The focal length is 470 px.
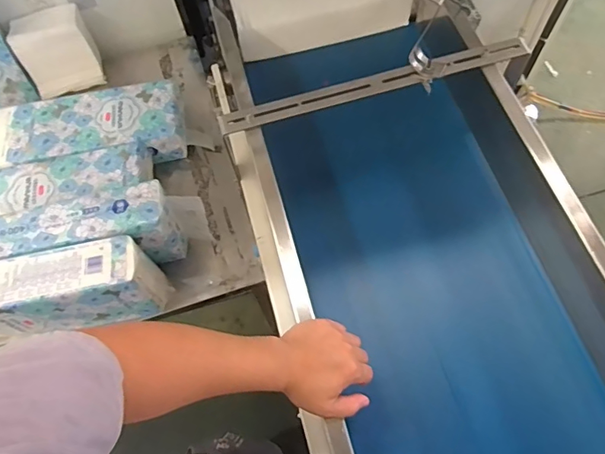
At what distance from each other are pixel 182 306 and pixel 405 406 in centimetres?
44.3

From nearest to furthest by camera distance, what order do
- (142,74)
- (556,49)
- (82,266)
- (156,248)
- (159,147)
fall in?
(82,266) → (156,248) → (159,147) → (142,74) → (556,49)

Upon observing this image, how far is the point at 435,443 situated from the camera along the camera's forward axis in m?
0.708

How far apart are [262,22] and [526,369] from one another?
836mm

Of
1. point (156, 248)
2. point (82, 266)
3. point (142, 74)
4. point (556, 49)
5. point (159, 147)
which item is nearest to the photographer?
point (82, 266)

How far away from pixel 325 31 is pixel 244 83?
1.020ft

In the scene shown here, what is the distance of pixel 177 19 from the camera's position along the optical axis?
1.190 meters

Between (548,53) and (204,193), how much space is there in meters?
2.011

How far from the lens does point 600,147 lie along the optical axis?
195.0 centimetres

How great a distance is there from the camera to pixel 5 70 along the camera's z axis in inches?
41.94

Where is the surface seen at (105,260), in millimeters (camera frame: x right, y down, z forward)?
(-327, 56, 782)

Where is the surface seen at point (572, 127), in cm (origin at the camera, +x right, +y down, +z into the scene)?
(115.4, -42.6, 201.7)

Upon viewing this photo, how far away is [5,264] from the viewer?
0.788 m

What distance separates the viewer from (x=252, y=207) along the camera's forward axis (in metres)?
0.913

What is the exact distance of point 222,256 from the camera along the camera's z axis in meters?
0.944

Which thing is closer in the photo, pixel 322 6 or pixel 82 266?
pixel 82 266

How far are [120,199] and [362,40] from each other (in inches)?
24.99

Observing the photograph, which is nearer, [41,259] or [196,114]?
[41,259]

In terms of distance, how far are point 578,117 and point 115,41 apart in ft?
6.122

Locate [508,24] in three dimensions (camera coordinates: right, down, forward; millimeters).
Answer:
(624, -616, 1429)

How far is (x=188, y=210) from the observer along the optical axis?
856 millimetres

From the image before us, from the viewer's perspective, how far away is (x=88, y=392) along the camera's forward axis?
373 millimetres

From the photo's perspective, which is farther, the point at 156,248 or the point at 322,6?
the point at 322,6
